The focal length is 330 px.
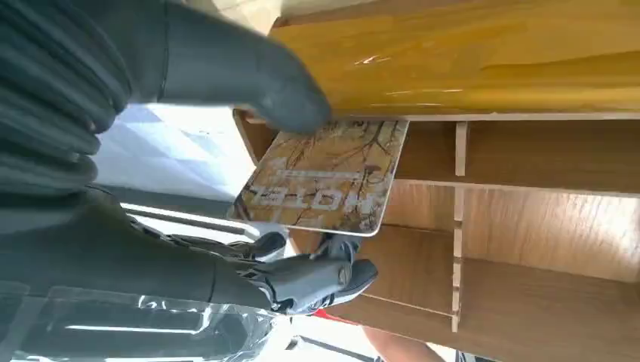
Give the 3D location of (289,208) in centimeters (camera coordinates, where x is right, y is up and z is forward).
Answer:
(-1.0, -0.8, 10.7)

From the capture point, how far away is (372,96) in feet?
0.411

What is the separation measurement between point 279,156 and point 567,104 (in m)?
0.097

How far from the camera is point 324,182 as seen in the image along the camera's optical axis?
0.111m

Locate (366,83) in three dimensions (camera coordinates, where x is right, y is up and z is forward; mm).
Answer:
(18, 39, 127)

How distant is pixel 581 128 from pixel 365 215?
3.80 inches

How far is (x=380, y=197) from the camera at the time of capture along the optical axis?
9.9cm

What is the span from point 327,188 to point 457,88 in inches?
2.24

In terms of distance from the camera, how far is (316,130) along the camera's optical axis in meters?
0.131

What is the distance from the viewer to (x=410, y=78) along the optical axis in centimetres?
12.0

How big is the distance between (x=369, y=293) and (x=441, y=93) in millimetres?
145

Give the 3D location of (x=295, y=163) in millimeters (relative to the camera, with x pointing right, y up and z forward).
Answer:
(-9, 8, 123)

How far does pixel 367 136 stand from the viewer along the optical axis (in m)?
0.122

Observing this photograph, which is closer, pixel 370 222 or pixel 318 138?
pixel 370 222

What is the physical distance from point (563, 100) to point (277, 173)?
95 millimetres

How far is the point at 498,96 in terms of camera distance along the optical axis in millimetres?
106

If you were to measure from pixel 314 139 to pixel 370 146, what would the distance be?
0.024 meters

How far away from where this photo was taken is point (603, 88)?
0.308ft

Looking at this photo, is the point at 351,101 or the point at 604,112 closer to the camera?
the point at 604,112

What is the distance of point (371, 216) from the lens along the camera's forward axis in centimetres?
9.5
